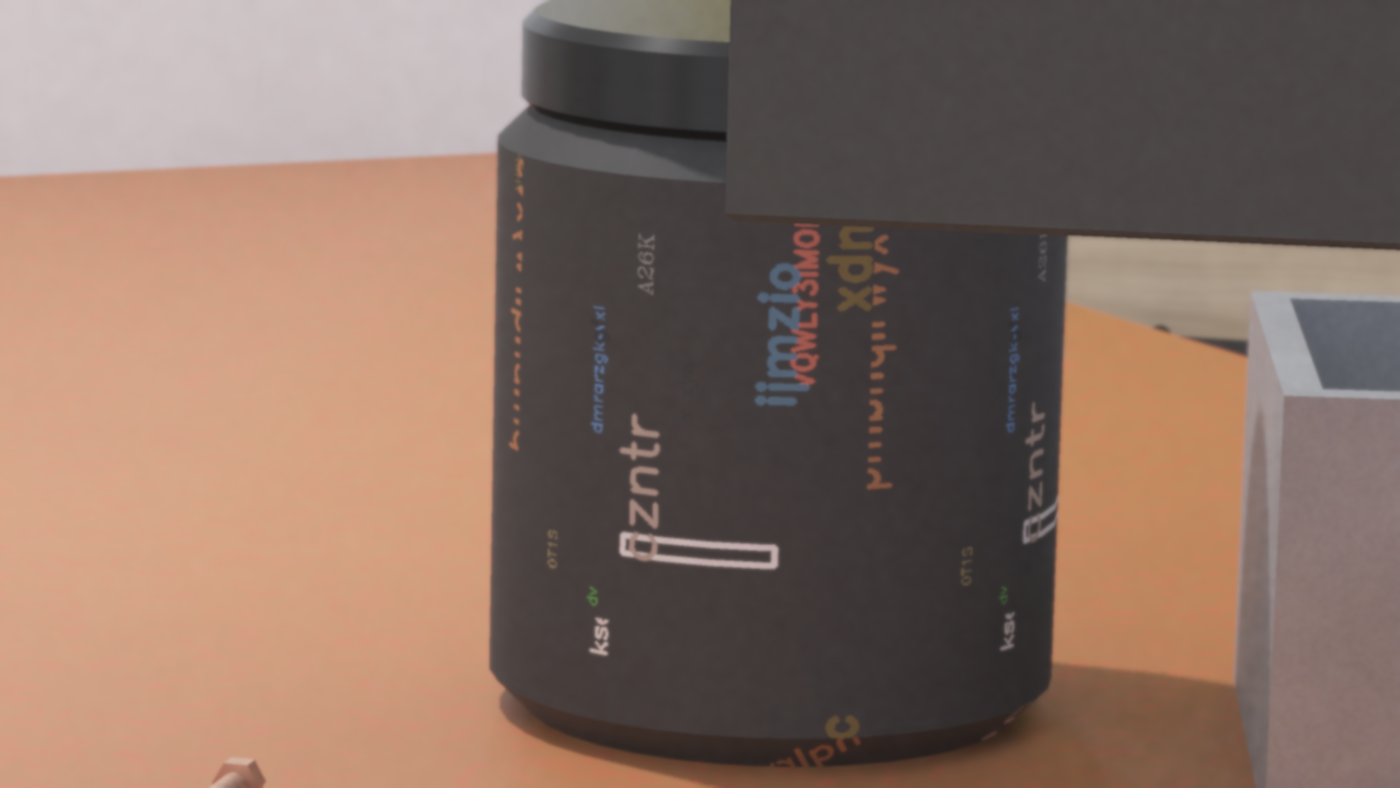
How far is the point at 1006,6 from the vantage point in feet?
1.81

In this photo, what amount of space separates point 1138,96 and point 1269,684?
195 millimetres

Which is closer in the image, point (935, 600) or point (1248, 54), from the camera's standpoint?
point (1248, 54)

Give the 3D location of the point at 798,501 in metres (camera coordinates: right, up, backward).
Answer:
(0.015, -0.016, -0.744)

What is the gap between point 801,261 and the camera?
0.74 m

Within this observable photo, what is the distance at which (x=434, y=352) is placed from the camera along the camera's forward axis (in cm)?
109.1

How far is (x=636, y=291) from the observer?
743 millimetres

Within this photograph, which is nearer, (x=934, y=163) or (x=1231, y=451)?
(x=934, y=163)

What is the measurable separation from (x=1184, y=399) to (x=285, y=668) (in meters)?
0.30

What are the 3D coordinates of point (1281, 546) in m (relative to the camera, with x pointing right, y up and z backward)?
(0.084, -0.022, -0.723)

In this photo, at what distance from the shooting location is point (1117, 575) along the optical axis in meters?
0.89

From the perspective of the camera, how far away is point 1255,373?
787mm

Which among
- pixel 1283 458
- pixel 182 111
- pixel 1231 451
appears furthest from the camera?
pixel 182 111

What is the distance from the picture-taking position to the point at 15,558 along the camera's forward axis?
0.88m

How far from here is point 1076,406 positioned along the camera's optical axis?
1.05 metres

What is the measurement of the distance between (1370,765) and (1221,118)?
199 millimetres

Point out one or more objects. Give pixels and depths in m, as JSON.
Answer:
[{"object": "jar", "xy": [753, 433], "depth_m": 0.742}]
